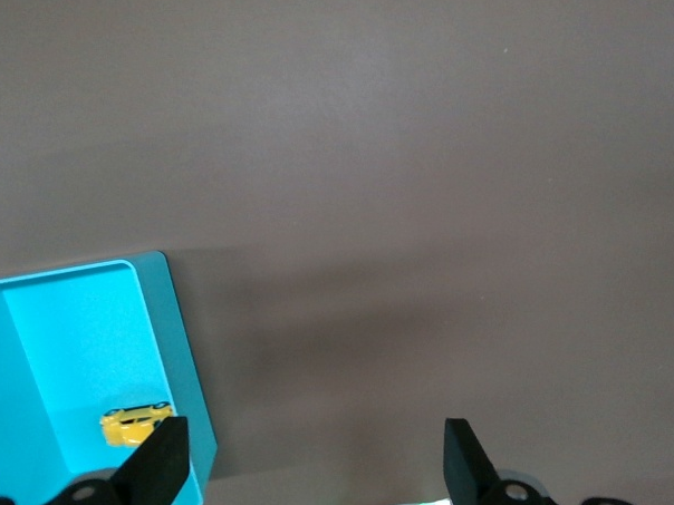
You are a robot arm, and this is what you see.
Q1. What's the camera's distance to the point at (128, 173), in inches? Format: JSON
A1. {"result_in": 21.5}

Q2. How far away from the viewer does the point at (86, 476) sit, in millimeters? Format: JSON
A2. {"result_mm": 631}

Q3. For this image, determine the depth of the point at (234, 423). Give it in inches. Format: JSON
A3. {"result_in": 24.1}

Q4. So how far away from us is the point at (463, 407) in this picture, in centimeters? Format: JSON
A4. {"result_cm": 60.5}

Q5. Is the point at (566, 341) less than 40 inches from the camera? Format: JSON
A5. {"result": true}

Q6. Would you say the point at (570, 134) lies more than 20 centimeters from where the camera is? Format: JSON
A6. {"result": true}

